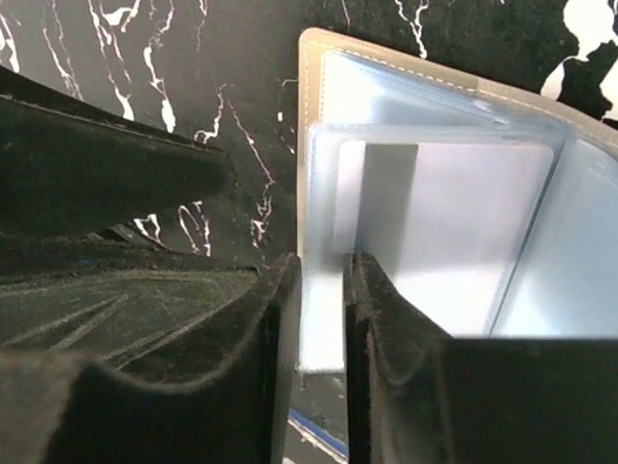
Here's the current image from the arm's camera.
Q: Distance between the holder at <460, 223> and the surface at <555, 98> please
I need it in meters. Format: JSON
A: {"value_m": 0.042}
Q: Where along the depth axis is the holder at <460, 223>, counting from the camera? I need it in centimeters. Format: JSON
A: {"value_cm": 15.0}
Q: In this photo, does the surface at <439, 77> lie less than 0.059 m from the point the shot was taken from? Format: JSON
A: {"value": false}
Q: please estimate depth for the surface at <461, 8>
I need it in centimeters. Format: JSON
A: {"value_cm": 13.4}
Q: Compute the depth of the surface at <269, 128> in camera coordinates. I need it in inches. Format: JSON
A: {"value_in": 8.1}
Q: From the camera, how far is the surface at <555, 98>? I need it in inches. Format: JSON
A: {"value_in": 5.1}
